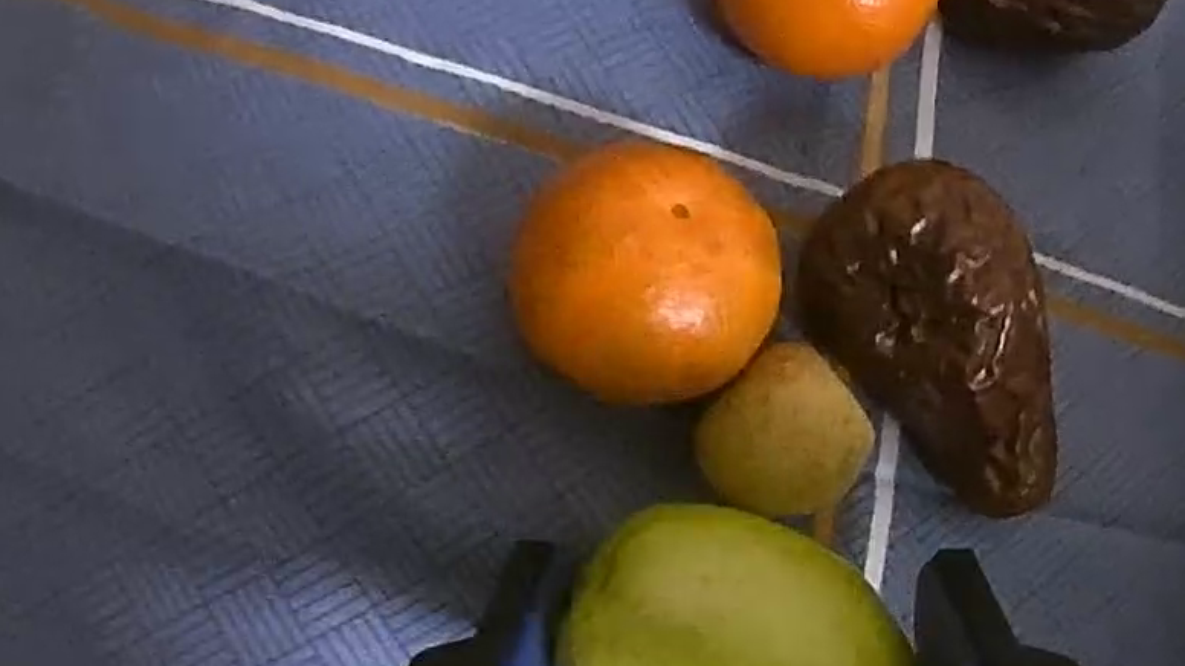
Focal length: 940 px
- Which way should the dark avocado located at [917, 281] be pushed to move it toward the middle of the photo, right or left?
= left
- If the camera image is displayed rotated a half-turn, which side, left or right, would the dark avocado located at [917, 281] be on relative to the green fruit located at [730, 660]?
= left
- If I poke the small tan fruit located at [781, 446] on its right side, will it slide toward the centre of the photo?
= yes
